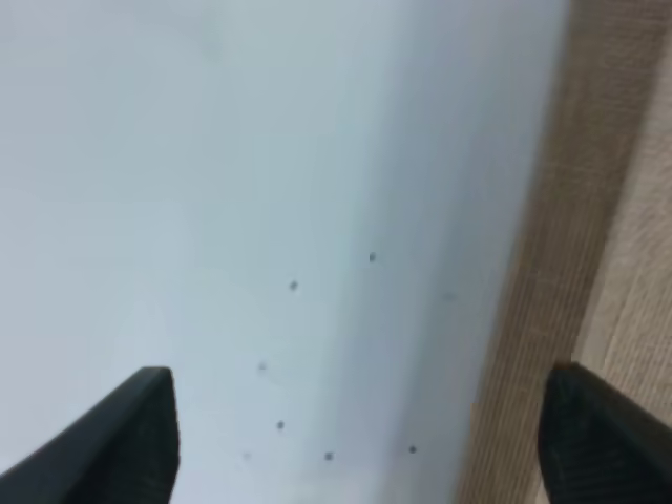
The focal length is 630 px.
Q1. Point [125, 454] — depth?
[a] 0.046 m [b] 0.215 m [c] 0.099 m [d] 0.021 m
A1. c

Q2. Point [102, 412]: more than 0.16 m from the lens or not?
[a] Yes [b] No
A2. b

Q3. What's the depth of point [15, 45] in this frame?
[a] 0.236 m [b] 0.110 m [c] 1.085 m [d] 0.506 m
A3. a

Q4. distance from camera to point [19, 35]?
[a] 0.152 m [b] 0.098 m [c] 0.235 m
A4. c

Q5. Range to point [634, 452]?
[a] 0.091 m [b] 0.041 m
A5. a

